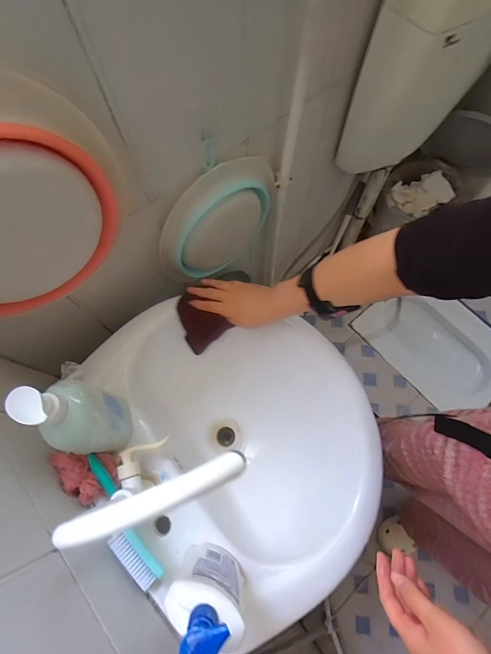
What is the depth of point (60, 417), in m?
0.388
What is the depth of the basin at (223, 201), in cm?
65.6
